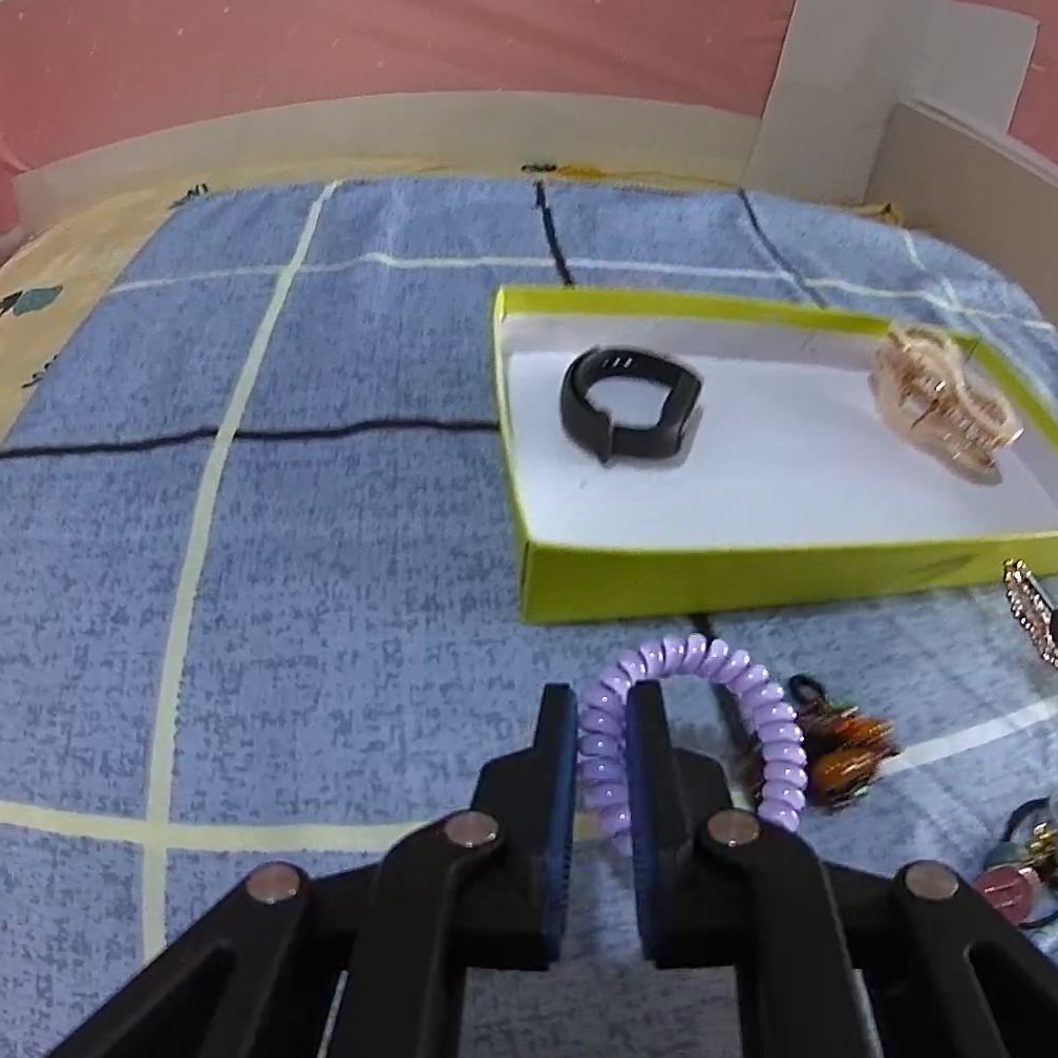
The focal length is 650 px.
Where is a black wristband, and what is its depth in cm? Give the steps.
Location: (586, 423)
Edge pixels: (562, 388), (687, 426)
Span in the image = sqrt((687 - 562)^2 + (426 - 388)^2) = 131 px
Real span ≈ 5.0 cm
Distance = focal length * real span / span in the image = 650 * 5.0 / 131 = 24.8 cm
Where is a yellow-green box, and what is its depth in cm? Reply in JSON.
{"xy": [568, 578], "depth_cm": 17.2}
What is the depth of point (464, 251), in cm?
35.2
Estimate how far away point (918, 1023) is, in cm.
4.9
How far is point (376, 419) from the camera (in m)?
0.239
